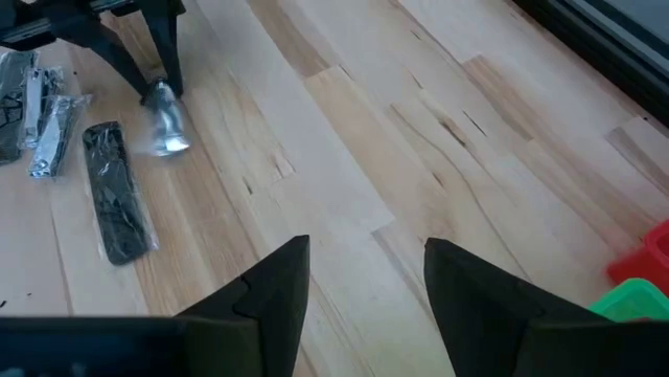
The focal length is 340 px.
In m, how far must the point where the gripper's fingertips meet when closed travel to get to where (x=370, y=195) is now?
0.144

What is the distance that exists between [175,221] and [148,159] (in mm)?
61

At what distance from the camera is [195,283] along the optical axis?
0.750 feet

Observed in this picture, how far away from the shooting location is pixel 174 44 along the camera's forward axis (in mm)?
286

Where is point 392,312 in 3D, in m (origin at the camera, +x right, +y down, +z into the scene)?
(0.037, 0.079, 0.217)

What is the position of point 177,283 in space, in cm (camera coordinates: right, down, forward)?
(-10.7, 6.3, 22.9)

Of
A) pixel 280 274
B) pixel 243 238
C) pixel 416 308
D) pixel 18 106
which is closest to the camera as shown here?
pixel 280 274

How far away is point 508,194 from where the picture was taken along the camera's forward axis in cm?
24.8

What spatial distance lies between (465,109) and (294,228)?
6.74 inches

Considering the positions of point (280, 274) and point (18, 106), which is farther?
point (18, 106)

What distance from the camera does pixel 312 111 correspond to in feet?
0.936

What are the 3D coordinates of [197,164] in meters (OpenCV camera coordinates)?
(-0.108, -0.019, 0.267)

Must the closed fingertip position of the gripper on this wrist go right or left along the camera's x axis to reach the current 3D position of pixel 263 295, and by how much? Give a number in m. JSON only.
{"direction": "left", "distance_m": 0.024}

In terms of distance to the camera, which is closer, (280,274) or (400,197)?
(280,274)

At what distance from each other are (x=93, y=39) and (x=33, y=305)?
0.198 meters

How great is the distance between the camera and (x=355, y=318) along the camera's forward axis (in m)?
0.216

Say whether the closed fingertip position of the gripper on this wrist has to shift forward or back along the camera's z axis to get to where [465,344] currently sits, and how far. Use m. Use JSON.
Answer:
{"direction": "back", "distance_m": 0.031}

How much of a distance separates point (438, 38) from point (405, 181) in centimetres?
15.5

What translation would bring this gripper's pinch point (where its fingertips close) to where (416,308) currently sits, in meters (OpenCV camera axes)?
(0.042, 0.058, 0.108)

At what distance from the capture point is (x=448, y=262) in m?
0.086

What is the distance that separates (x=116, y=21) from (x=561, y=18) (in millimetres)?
427

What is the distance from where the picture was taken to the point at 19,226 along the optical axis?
0.820ft

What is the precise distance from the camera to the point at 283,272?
0.077 metres

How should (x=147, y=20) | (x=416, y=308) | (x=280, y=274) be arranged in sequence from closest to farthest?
(x=280, y=274), (x=416, y=308), (x=147, y=20)

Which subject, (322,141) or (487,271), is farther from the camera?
(322,141)

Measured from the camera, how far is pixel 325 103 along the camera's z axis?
0.947 feet

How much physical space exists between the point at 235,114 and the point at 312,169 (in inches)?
3.34
